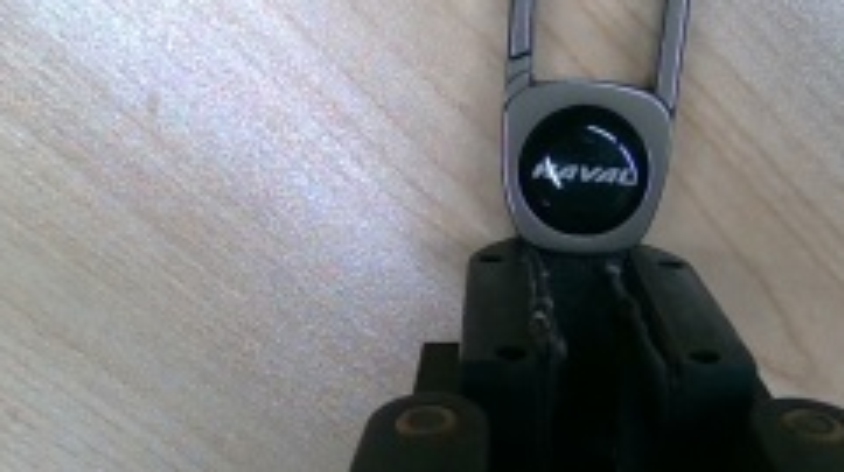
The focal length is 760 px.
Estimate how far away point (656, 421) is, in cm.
7.5
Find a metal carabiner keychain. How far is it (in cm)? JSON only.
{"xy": [586, 131], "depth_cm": 7.8}
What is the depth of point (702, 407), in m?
0.07
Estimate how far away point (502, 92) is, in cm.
9.8
